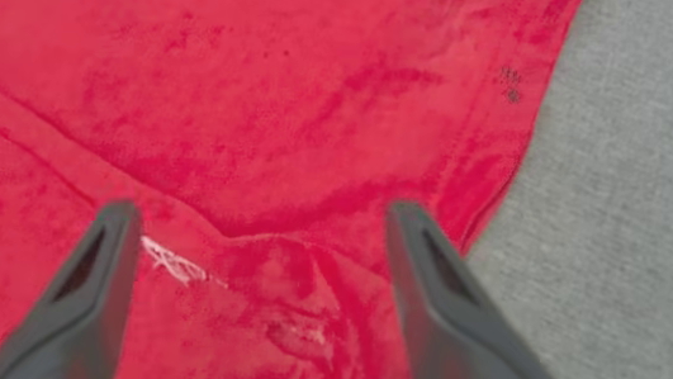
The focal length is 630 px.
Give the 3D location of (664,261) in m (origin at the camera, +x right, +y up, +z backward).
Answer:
(0.092, -0.020, -0.189)

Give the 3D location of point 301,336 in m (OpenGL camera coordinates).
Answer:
(-0.010, -0.038, -0.161)

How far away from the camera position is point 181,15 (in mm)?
201

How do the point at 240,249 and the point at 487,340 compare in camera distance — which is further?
the point at 240,249

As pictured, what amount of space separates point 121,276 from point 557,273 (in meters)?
0.13

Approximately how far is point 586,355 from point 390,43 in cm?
10.8

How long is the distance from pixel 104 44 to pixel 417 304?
0.15 meters

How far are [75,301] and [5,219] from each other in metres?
0.10

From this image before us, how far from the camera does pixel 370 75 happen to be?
199 millimetres

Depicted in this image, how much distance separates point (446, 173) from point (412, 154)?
0.01 m

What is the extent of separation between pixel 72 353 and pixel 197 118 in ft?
0.38

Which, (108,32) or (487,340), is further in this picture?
(108,32)

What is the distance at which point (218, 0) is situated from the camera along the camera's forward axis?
0.676 ft

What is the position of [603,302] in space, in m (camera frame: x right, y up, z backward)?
(0.072, -0.031, -0.180)

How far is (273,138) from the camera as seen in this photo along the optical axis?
0.18 meters

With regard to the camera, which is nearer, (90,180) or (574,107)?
(90,180)

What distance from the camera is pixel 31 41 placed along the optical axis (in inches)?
7.45

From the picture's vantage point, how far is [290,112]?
19.0 cm

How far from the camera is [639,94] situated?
0.21 meters

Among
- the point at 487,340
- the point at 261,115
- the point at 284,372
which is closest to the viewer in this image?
the point at 487,340

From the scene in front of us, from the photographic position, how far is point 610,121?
20.7cm

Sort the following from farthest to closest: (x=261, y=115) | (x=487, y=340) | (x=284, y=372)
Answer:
(x=261, y=115)
(x=284, y=372)
(x=487, y=340)

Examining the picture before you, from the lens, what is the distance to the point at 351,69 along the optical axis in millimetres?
199
